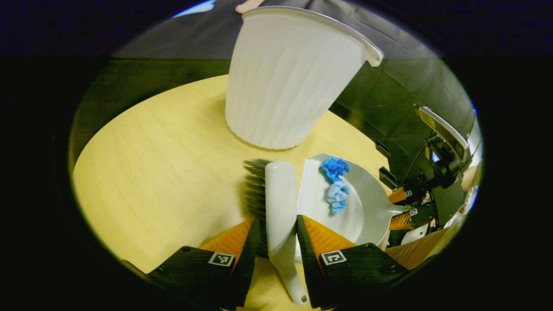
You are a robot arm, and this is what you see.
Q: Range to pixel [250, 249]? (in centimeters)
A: Its depth is about 7.1 centimeters.
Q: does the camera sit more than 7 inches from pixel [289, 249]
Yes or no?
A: no
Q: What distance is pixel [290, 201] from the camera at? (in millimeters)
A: About 117 millimeters.
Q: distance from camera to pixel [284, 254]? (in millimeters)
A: Maybe 96 millimeters.
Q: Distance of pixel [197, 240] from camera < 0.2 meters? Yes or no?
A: yes
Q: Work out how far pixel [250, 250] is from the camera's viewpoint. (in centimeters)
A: 7.0 centimeters.
